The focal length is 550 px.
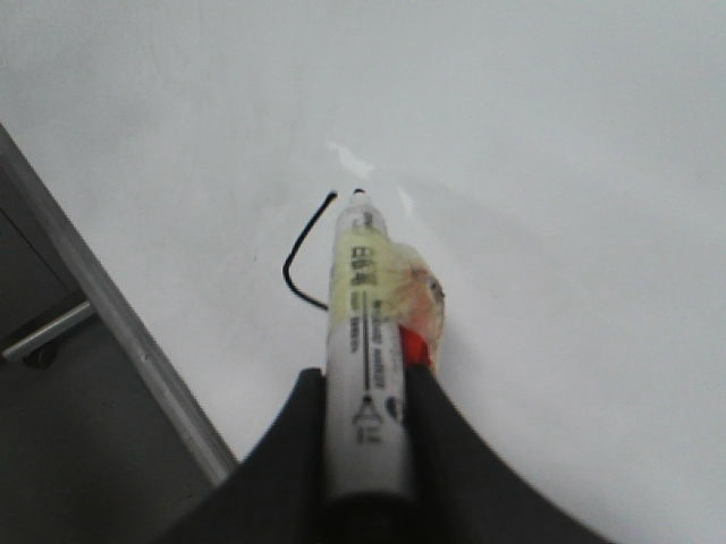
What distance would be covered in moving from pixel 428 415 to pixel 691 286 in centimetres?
11.7

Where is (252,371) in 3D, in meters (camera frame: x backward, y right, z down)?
(-0.261, -0.054, 0.052)

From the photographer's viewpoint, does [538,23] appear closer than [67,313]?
Yes

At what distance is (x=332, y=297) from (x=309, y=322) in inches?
4.74

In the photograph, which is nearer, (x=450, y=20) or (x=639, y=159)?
(x=639, y=159)

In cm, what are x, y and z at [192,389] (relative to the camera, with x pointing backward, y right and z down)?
(-28.1, -8.8, 6.5)

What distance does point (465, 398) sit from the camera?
8.07 inches

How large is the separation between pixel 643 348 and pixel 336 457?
0.126m

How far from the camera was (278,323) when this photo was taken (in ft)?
0.831

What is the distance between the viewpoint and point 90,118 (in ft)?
1.100

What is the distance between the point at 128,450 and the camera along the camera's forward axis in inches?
45.63

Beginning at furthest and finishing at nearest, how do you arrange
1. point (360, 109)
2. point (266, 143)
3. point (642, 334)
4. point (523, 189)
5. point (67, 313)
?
point (67, 313), point (266, 143), point (360, 109), point (523, 189), point (642, 334)

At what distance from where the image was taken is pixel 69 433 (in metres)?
1.183

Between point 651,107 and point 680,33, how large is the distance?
0.88 inches

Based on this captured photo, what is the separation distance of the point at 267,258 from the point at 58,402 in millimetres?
1191

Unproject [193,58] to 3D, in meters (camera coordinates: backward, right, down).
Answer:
(-0.286, -0.089, -0.103)

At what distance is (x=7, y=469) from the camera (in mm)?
1143

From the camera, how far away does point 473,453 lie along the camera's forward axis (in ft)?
0.264

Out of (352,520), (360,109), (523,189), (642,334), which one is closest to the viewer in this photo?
(352,520)

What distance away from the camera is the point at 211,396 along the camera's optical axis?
0.274 meters

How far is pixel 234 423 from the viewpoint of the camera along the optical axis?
0.869 ft

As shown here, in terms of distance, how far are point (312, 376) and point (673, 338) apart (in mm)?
120
